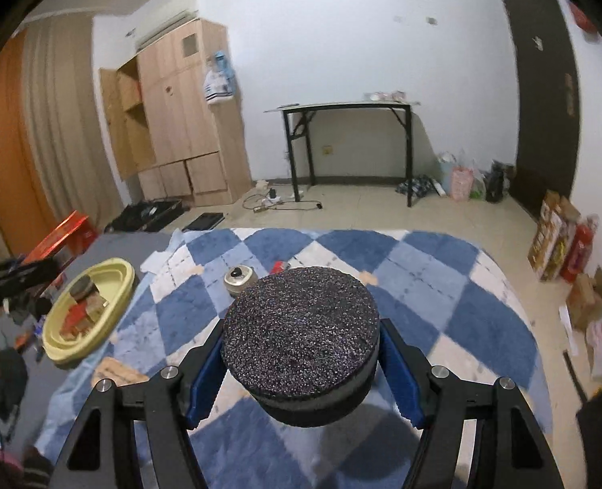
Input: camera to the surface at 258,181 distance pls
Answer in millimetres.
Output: Close to 2290 mm.
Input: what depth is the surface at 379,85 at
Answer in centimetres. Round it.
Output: I'd estimate 162 cm.
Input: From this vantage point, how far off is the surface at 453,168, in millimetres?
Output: Around 1626 mm.
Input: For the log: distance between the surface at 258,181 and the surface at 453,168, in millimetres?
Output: I get 1711 mm.
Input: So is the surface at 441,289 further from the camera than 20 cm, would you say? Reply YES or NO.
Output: YES.
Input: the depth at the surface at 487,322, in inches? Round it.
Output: I'd estimate 9 in.
